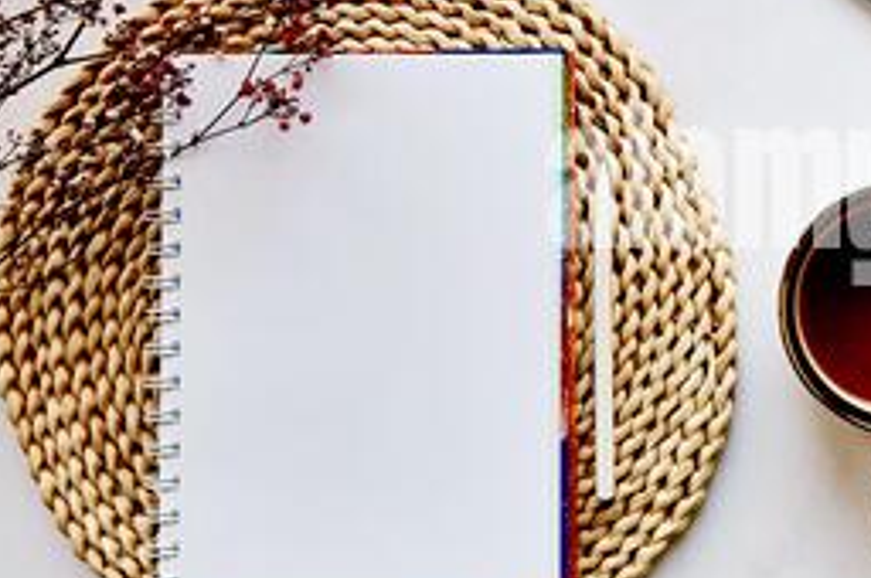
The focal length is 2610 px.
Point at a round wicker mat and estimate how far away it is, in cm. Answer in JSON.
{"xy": [110, 311], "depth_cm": 99.4}
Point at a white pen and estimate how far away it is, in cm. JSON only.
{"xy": [603, 334], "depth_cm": 99.2}
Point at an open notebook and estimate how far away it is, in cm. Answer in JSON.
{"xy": [369, 345], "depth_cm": 99.5}
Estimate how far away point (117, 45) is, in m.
0.991
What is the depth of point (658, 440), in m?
0.998
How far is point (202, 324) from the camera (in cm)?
99.2
